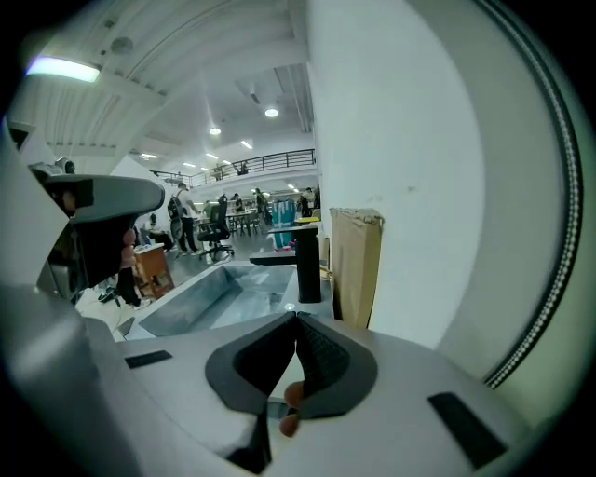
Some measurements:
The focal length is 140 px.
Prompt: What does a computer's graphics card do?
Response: It processes and renders the images that are shown on a display.

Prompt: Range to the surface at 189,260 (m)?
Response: ~2.645 m

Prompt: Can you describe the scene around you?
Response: I'm in a large, bright indoor space with a white ceiling, overhead lights and an upper level with a railing. A gripper with dark jaws is in front of me, with a grey basin-like container just beyond it and a white wall to the right. People, chairs and tables can be seen in the background.

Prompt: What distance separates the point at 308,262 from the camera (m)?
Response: ~0.289 m

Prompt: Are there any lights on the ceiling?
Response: Yes, there are several.

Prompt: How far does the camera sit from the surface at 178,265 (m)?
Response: ~2.449 m

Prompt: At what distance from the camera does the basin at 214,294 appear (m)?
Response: ~0.516 m

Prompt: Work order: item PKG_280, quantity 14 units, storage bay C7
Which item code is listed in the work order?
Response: PKG_280

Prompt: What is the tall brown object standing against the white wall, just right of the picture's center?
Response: It looks like a brown cardboard or paper package.

